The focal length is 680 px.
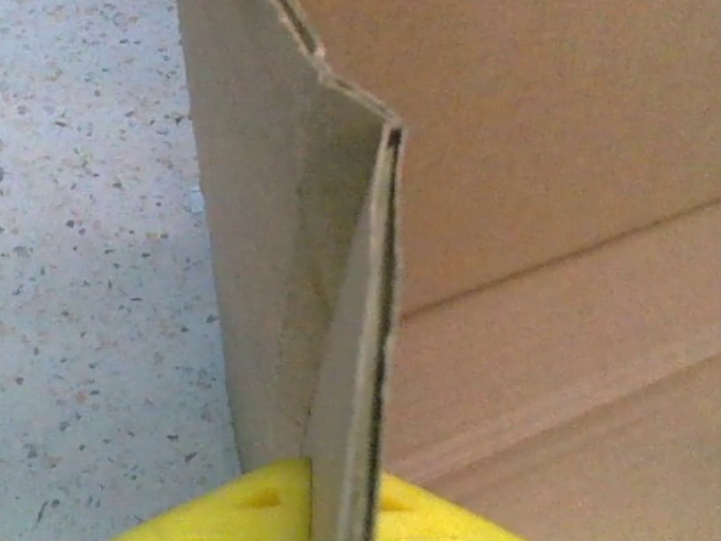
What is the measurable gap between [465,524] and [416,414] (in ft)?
0.43

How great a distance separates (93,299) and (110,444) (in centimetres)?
4.5

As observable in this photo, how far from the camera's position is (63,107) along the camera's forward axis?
8.85 inches

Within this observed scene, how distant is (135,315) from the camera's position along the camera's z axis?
0.676 ft

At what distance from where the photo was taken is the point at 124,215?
21.6 cm

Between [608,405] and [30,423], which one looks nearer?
[30,423]

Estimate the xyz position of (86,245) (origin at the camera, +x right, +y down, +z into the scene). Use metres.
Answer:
(-0.087, -0.008, 0.210)

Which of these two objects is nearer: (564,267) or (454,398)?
(454,398)

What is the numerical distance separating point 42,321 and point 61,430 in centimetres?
3.3

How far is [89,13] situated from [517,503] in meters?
0.22

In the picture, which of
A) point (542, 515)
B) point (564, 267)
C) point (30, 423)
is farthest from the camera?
point (564, 267)

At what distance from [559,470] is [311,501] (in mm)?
156

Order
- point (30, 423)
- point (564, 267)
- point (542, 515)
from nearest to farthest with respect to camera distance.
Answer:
point (30, 423) < point (542, 515) < point (564, 267)

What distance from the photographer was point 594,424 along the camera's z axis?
22.2cm

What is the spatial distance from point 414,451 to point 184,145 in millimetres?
126

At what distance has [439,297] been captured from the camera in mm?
211

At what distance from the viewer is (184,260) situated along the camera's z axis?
0.706 feet

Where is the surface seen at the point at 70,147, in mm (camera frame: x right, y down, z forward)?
(-97, -41, 220)

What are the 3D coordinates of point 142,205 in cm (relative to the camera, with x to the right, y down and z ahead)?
(-7.2, -2.2, 21.9)

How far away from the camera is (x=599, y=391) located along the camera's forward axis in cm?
22.6

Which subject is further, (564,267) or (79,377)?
(564,267)

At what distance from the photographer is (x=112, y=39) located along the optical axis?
238 millimetres

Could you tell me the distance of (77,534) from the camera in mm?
182
